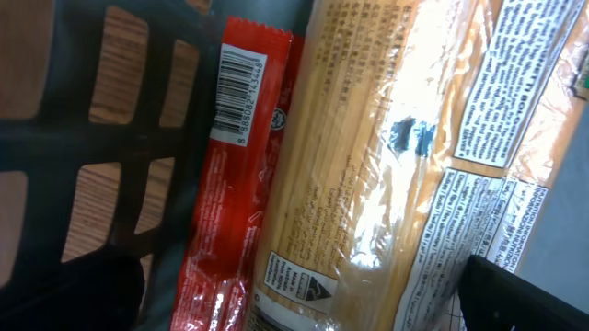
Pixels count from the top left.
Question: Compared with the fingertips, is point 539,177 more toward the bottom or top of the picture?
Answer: Top.

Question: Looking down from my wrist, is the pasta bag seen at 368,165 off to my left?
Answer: No.

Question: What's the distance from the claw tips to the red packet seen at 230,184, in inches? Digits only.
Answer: 1.6

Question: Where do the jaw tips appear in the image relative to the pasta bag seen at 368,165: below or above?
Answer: Below.

